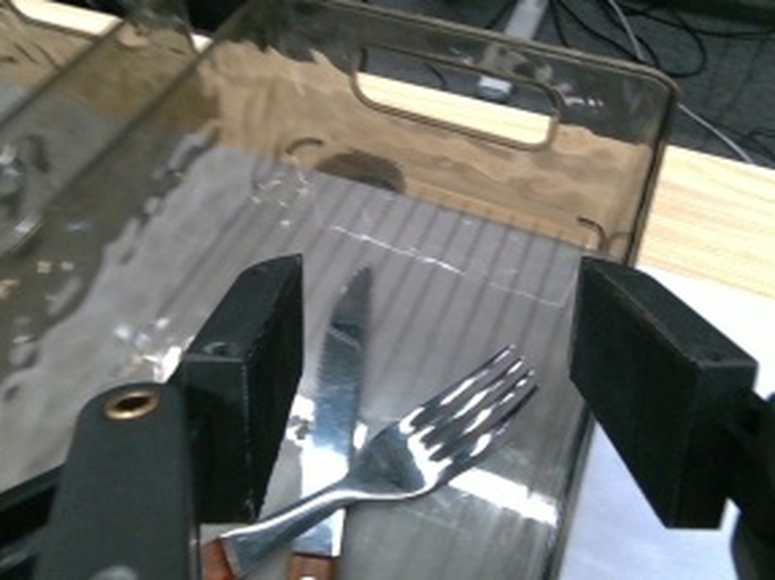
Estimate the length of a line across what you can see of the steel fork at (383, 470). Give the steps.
Actual size ~ 2.1 cm
Edges: (365, 443), (402, 499)
Size in the image = sqrt((402 - 365)**2 + (499 - 443)**2) = 67 px
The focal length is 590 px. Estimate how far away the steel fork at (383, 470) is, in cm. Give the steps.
Depth = focal length * actual size / size in the image = 590 * 2.1 / 67 = 18.5 cm
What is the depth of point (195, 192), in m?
0.223
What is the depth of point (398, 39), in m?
0.219
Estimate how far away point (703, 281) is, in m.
0.227
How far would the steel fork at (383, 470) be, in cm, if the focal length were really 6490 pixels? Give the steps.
Depth = focal length * actual size / size in the image = 6490 * 2.1 / 67 = 203.4 cm
